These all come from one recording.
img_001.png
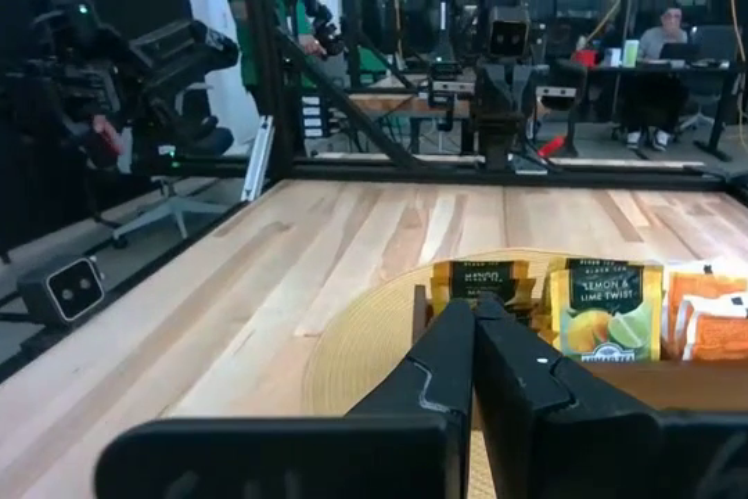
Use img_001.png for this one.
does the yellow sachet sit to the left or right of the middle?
right
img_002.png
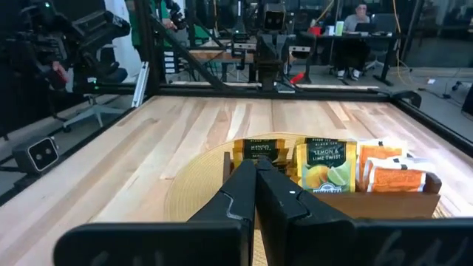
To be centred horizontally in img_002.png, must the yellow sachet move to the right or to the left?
left
